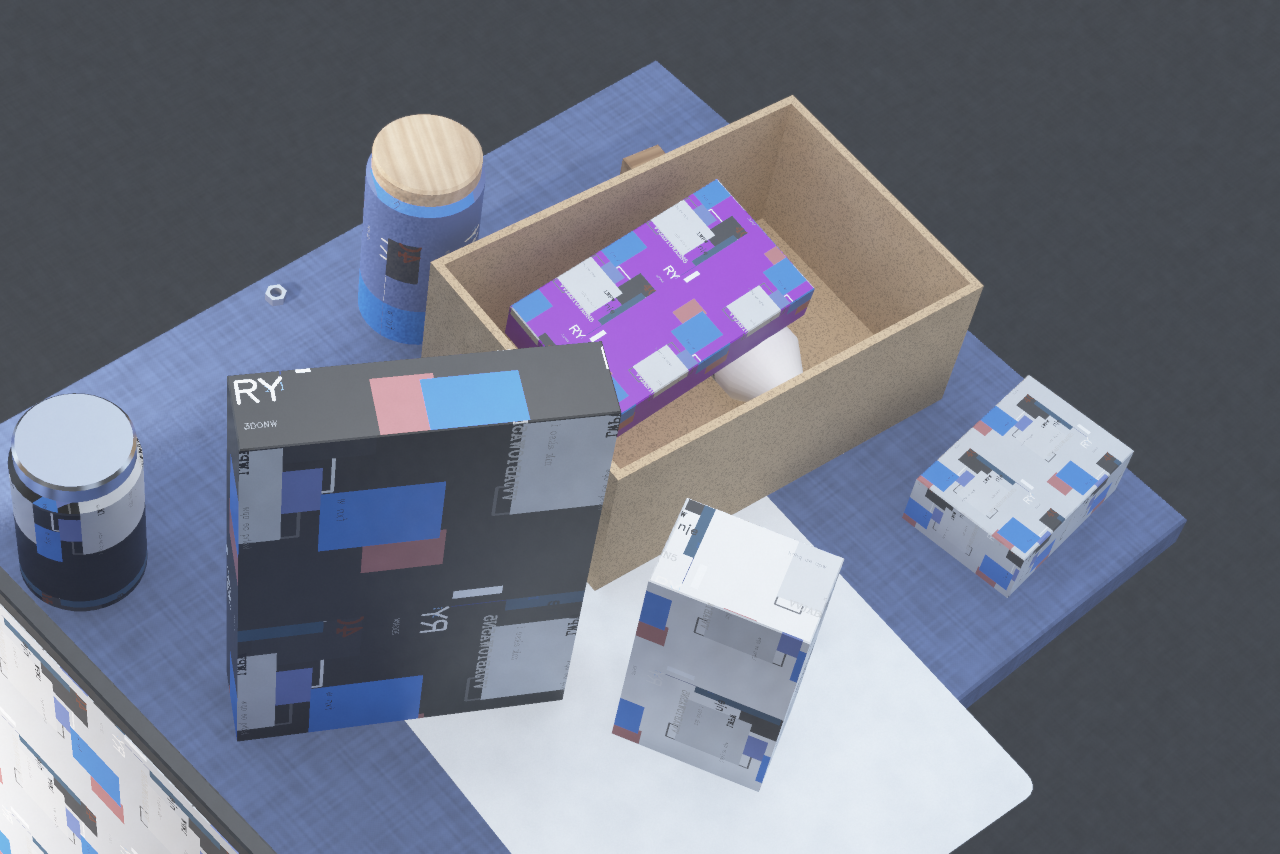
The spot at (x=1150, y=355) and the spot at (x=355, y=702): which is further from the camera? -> spot at (x=1150, y=355)
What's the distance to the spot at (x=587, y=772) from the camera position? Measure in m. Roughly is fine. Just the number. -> 1.5
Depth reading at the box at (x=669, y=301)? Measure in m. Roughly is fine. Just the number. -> 1.6
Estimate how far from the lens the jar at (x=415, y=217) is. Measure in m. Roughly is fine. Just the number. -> 1.6
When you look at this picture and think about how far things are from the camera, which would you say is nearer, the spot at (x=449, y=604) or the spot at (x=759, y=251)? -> spot at (x=449, y=604)
